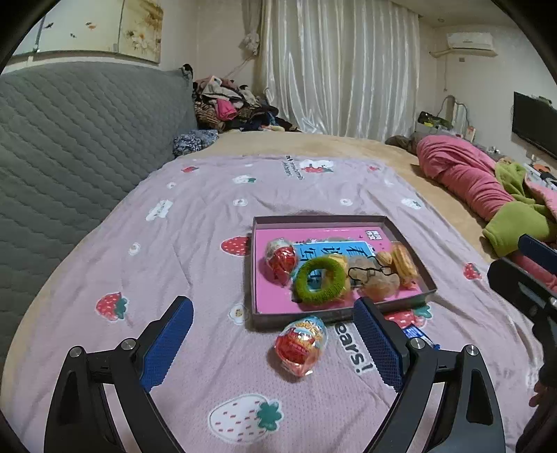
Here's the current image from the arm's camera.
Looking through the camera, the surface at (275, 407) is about 7 inches away.
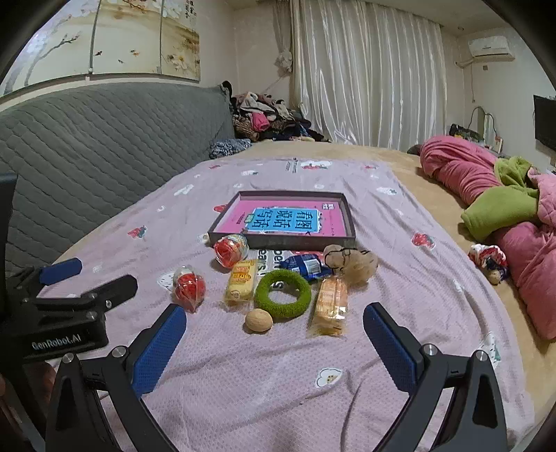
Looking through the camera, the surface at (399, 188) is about 26 inches away.
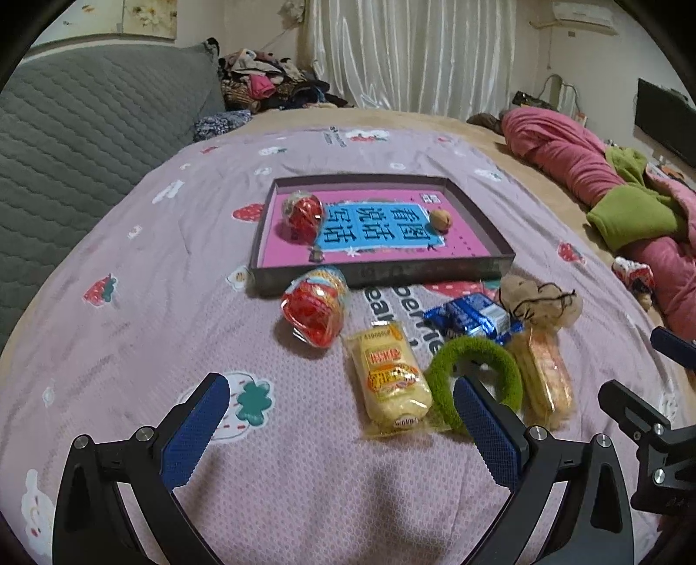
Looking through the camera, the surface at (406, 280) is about 11 inches away.
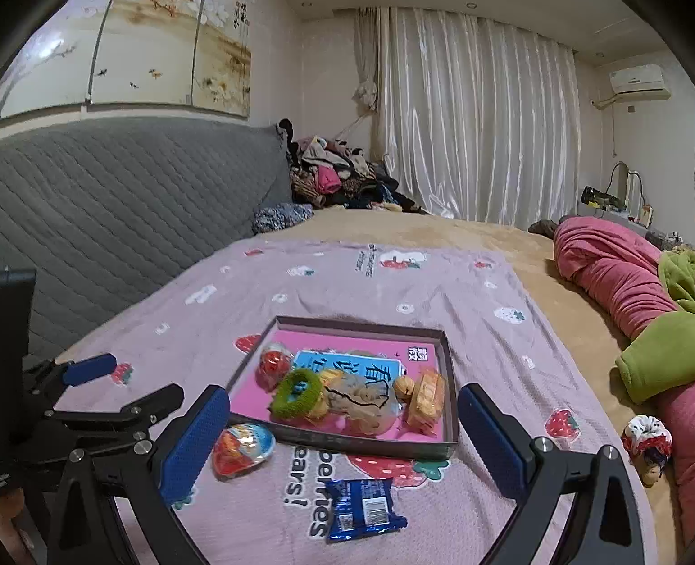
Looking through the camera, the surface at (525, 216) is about 92 inches away.
